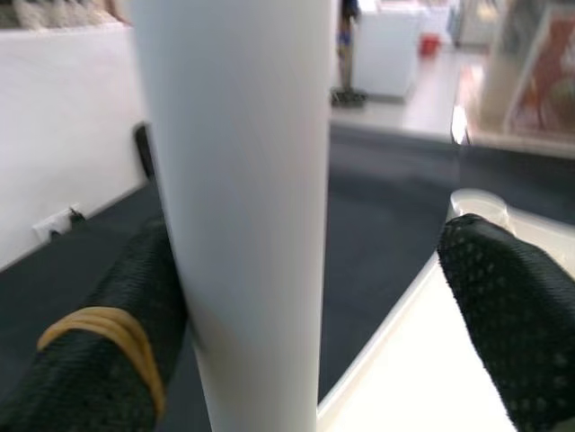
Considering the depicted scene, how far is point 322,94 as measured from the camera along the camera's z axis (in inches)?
2.40

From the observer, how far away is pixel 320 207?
0.071 m

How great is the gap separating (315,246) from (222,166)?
0.026 meters

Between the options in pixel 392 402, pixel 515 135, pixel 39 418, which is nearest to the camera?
pixel 39 418

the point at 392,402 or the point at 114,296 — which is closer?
the point at 114,296

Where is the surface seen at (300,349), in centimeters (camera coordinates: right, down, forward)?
(0.2, 3.1, 8.1)

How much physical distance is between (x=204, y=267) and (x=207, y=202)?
0.044 feet

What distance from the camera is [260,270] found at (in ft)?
0.224

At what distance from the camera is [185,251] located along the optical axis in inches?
2.71

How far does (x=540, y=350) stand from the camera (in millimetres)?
63

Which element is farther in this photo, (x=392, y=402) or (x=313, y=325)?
(x=392, y=402)

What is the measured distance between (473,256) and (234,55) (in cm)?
6.5

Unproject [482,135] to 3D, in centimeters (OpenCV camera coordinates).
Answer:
(37.0, -14.2, 71.1)

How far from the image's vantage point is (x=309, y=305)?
0.078 meters

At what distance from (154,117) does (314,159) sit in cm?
2.8

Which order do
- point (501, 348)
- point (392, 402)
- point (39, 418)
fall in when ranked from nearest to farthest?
point (39, 418) < point (501, 348) < point (392, 402)

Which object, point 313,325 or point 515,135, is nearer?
point 313,325

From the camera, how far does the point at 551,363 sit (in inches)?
2.40

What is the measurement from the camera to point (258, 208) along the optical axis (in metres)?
0.063

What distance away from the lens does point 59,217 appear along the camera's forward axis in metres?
0.772

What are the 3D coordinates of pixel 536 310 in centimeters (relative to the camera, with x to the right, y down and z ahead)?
(4.3, 1.8, 6.5)

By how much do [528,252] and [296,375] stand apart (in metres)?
0.056
